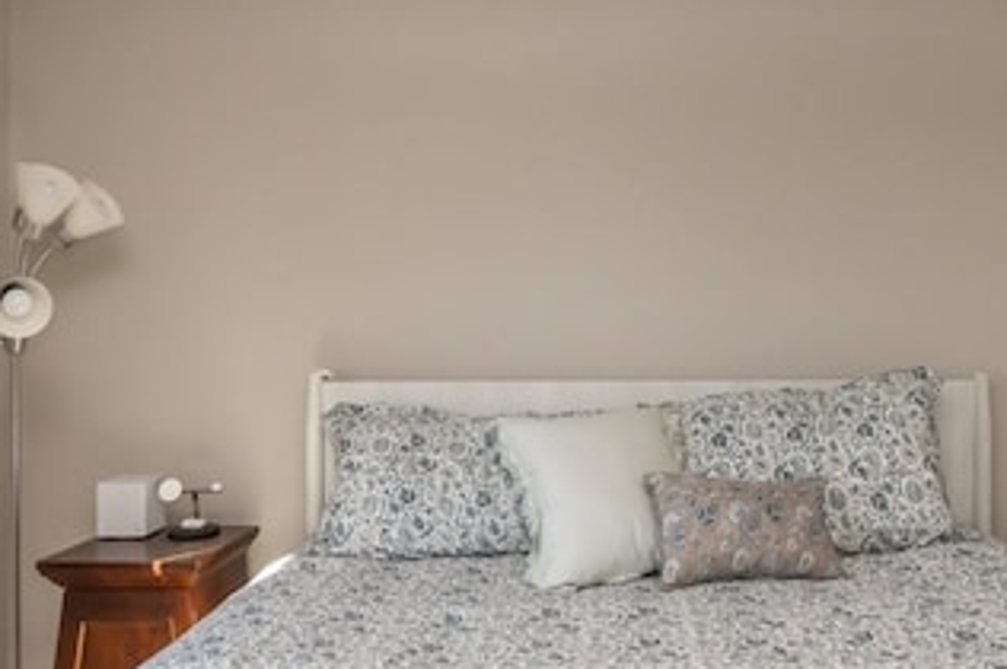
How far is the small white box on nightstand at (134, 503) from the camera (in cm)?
268.6
